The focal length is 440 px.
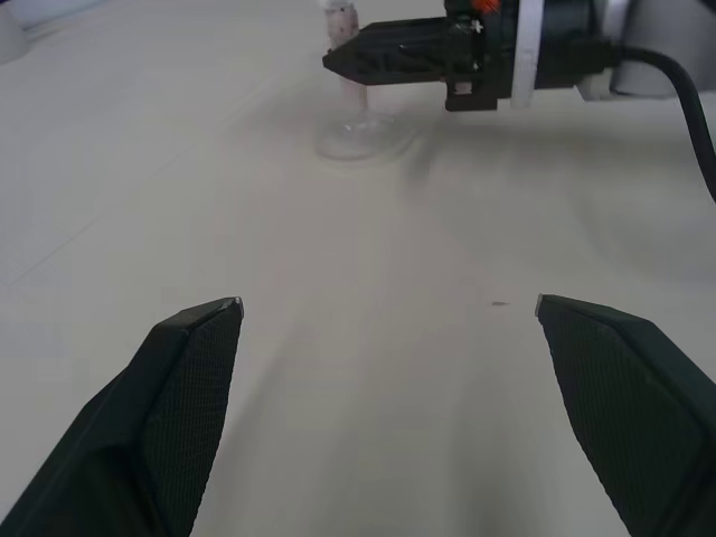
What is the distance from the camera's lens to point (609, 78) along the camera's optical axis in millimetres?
206

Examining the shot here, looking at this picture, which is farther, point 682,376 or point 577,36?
point 577,36

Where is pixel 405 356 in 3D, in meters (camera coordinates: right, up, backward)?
(0.019, -0.035, -0.180)

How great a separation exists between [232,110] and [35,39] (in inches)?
15.22

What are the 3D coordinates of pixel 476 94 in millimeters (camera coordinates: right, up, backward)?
(63, 95, -235)

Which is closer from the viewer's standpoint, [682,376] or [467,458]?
[682,376]

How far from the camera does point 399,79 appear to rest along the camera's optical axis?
0.817ft

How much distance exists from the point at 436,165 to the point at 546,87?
0.249 ft

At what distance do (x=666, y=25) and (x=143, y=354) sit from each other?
0.238m

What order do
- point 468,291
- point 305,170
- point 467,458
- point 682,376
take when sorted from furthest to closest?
point 305,170 → point 468,291 → point 467,458 → point 682,376

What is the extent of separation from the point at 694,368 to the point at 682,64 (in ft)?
0.632

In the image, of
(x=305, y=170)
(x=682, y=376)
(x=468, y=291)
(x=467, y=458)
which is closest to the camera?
(x=682, y=376)

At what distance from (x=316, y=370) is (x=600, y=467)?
11.7cm

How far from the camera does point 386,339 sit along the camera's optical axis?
18.7cm

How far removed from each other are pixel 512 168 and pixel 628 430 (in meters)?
0.220

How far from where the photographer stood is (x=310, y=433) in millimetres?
157

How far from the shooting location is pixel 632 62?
19.7 centimetres

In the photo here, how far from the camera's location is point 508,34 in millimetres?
204

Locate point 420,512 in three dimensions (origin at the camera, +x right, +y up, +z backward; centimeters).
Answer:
(1.9, -7.6, -13.7)

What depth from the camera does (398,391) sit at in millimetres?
168

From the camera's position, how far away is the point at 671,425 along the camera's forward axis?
2.40 inches

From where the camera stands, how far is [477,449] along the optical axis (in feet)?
0.483

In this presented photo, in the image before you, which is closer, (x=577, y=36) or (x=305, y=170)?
(x=577, y=36)
